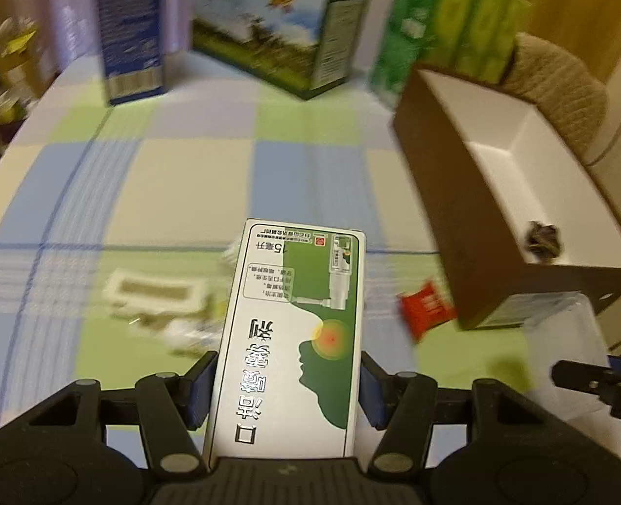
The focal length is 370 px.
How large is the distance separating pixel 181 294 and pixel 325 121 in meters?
0.343

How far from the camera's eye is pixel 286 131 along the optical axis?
0.476m

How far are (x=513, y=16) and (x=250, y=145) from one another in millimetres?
515

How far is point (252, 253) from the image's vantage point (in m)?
0.152

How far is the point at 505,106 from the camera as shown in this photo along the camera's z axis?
0.501m

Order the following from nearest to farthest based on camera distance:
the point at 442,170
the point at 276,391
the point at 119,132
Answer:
the point at 276,391 < the point at 442,170 < the point at 119,132

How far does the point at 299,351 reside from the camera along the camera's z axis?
5.29 inches

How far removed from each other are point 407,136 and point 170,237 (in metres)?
0.332

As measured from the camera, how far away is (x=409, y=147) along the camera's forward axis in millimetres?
469

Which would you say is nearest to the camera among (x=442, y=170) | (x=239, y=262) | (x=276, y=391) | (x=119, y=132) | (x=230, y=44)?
(x=276, y=391)

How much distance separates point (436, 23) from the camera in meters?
0.437

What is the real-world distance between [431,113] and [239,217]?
25.7cm

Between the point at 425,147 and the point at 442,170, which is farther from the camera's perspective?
the point at 425,147

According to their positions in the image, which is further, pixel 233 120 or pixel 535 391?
pixel 233 120

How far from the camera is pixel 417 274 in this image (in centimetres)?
37.4

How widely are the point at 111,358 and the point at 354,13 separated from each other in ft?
1.794

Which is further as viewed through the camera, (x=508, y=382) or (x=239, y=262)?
(x=508, y=382)

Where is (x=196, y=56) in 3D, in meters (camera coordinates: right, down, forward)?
(-0.202, -0.362, 0.579)

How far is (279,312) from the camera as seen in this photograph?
14.1 cm

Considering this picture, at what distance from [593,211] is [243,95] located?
53.6 centimetres

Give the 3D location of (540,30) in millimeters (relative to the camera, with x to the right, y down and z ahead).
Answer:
(518, -497, 581)

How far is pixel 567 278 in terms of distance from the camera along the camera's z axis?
0.896 feet

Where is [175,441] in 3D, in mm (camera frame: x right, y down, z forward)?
(-28, 39, 65)
